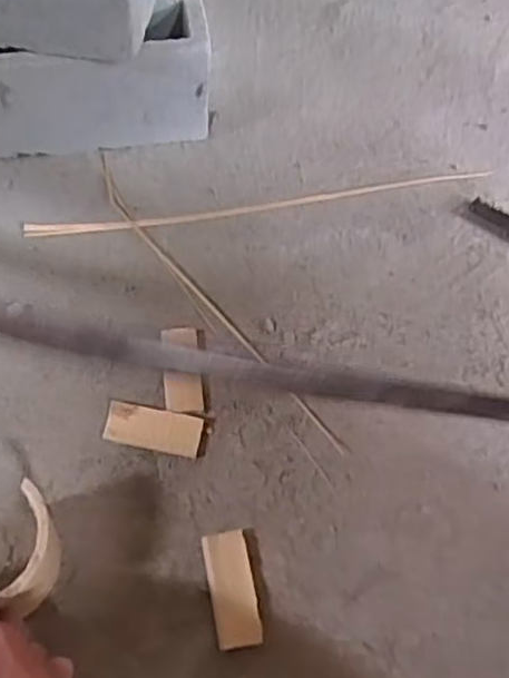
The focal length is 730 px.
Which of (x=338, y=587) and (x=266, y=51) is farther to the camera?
(x=266, y=51)

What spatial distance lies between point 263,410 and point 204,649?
15.5 centimetres

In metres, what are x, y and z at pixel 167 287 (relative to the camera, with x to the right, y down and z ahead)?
(-0.067, -0.039, 0.552)

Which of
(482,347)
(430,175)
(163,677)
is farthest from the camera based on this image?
(430,175)

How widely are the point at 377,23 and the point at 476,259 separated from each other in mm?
278

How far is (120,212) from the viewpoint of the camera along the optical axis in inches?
22.95

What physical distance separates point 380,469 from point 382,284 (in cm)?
14.4

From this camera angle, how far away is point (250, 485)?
48.7 cm

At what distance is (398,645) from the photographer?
0.448 m

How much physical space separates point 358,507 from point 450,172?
0.303m

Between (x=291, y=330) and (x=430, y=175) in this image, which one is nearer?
(x=291, y=330)

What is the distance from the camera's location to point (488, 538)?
48.3 centimetres

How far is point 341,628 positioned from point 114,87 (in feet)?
1.365

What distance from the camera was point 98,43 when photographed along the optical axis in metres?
0.514

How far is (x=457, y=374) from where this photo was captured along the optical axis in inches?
21.06

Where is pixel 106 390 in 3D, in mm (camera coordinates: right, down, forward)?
(-104, 36, 507)

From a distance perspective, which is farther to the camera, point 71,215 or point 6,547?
point 71,215

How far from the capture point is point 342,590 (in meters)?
0.459

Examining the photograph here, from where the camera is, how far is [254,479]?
1.605 feet

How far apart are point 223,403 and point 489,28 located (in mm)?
464

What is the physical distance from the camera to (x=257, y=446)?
49.9cm

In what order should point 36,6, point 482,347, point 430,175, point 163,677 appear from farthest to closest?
point 430,175, point 482,347, point 36,6, point 163,677

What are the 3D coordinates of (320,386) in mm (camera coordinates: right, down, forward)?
(45, 33, 522)
